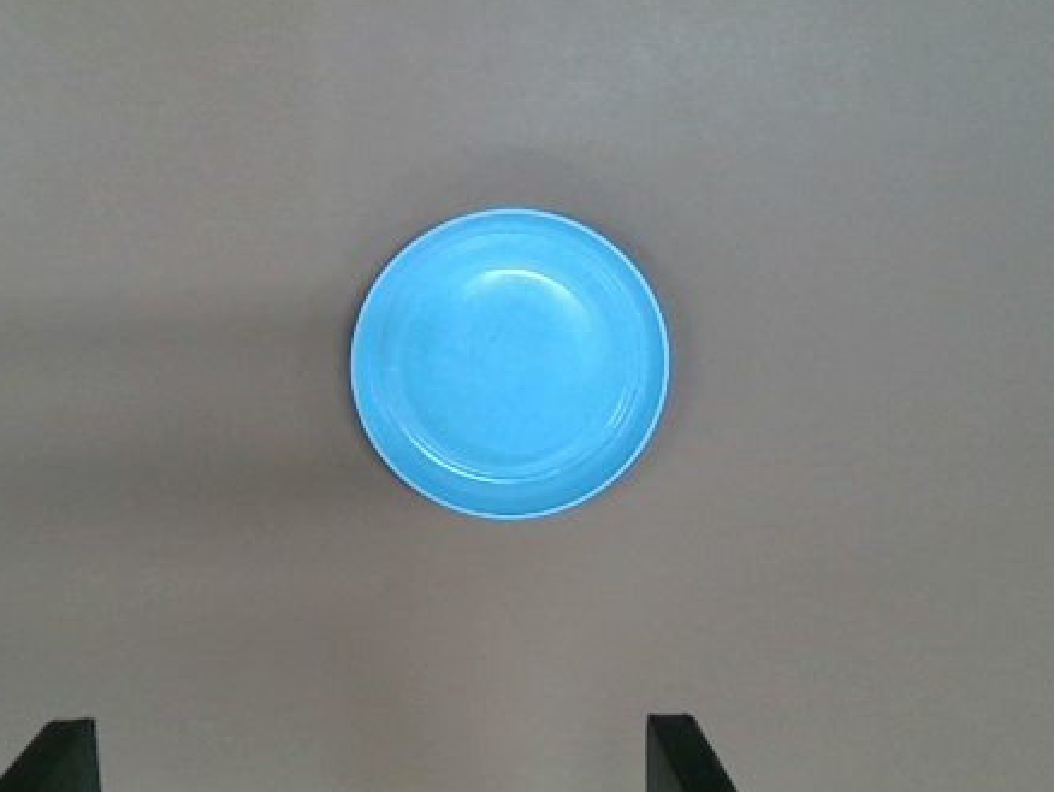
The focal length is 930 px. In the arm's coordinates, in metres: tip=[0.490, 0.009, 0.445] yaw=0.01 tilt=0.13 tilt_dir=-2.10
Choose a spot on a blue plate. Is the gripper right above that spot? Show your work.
Blue plate: pixel (511, 340)
Spot straight below the gripper: (454, 332)
Gap right in the image ≈ 0.036 m
Gap up in the image ≈ -0.005 m
Image right, in the arm's axes = (cos(yaw), sin(yaw)) = (cos(0.01), sin(0.01)) = (1.000, 0.010)
Image up, in the arm's axes = (-sin(yaw), cos(yaw)) = (-0.010, 1.000)
Move = gap right × image right + gap up × image up = 0.036 × (1.000, 0.010) + (-0.005) × (-0.010, 1.000) = (0.036, -0.005) m
New position = tip + move = (0.490, 0.009) + (0.036, -0.005) = (0.526, 0.004) m
Distance to move = √(0.036² + (-0.005)²) = 0.036 m
Lined up (within 0.02 m)? 0.036 ≥ 0.02, so no
